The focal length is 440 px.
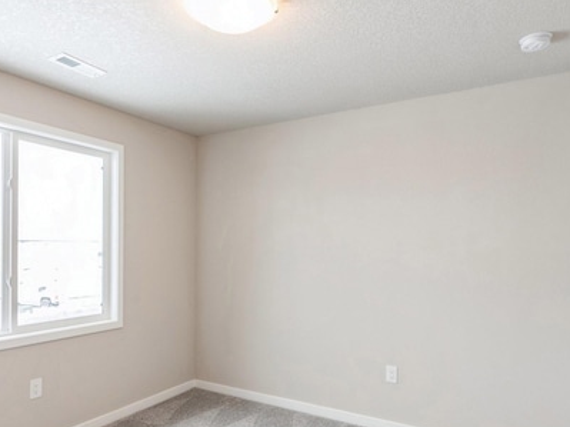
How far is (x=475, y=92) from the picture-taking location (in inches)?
122

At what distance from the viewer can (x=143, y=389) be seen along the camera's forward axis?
3.59 metres

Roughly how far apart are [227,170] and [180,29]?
1975mm

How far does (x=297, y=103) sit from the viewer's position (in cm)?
339

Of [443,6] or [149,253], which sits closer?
[443,6]

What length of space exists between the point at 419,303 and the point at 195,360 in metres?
2.27

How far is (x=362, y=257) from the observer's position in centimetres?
343

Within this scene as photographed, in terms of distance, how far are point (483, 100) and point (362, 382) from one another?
7.25ft

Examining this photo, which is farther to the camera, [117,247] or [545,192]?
[117,247]

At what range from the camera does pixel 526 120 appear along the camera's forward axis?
2.92 metres

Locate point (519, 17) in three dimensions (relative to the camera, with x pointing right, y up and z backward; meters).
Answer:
(1.10, 0.91, -2.19)

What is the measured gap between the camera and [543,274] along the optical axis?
9.19 ft

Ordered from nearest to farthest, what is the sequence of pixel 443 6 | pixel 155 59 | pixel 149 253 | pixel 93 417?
pixel 443 6 → pixel 155 59 → pixel 93 417 → pixel 149 253

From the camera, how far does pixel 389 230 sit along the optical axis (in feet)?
10.9

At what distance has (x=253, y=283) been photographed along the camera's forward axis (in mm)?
3923

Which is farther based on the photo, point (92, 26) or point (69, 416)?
point (69, 416)

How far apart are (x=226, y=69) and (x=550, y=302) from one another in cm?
248

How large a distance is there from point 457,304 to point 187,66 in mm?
2371

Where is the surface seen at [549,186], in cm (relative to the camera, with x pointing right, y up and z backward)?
(164, 16, -282)

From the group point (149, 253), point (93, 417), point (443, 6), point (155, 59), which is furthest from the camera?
point (149, 253)

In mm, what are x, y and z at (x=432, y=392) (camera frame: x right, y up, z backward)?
(1047, -1279, -3083)

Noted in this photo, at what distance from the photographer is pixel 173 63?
265 centimetres

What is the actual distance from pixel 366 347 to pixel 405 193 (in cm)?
121
